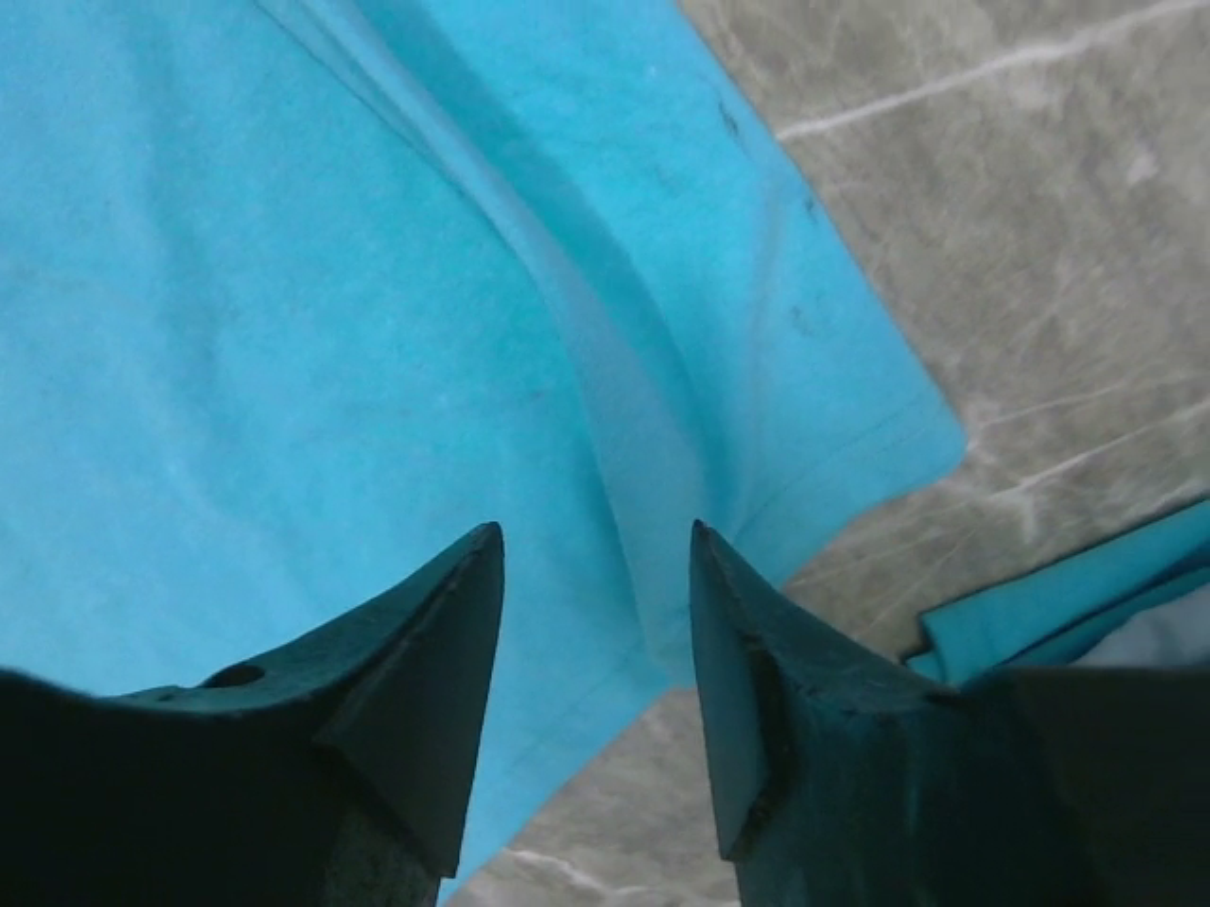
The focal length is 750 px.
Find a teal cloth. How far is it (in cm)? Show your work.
Pixel: (980, 632)
Opposite edges: (1052, 566), (1081, 639)
Size in the image = √((1081 - 1052)² + (639 - 566)²) = 79 px
Actual size ≈ 2.3 cm
Distance = focal length · actual size / size in the image = 750 · 2.3 / 79 = 21.8 cm
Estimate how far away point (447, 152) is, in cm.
16.0
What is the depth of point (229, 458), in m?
0.18
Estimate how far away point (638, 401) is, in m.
0.18
